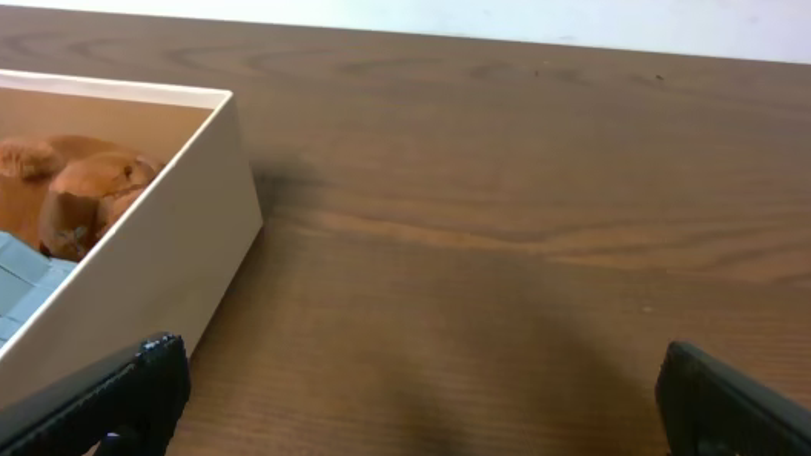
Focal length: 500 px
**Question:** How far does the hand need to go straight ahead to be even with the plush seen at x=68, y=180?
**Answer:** 15.0cm

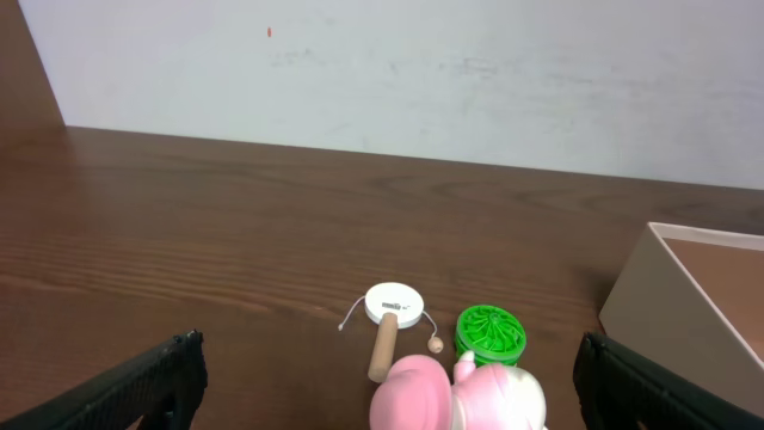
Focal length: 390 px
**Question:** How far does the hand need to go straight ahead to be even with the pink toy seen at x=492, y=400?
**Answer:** 8.3cm

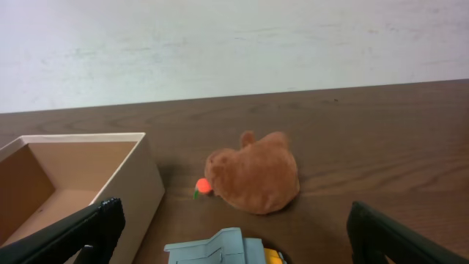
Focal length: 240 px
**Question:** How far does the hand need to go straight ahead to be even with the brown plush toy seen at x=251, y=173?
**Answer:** 15.2cm

